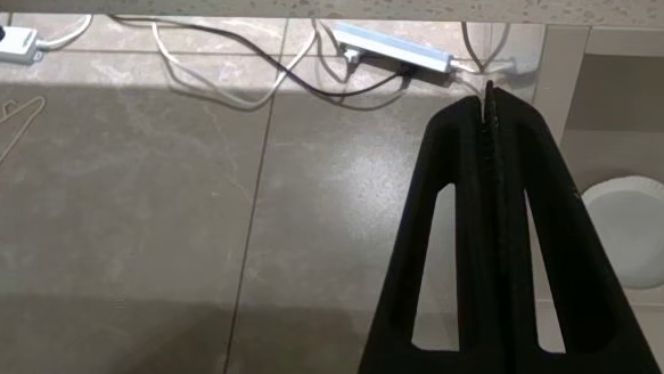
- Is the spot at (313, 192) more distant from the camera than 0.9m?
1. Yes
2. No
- 1.
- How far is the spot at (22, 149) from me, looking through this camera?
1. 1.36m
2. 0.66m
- 1.
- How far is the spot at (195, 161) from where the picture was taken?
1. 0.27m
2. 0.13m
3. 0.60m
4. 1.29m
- 4.
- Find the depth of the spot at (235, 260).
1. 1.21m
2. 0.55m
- 1.
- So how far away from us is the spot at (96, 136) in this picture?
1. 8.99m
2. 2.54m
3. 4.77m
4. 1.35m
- 4.
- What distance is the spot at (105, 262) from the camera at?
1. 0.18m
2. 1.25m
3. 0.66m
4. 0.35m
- 2.
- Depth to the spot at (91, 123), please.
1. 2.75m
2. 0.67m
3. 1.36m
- 3.
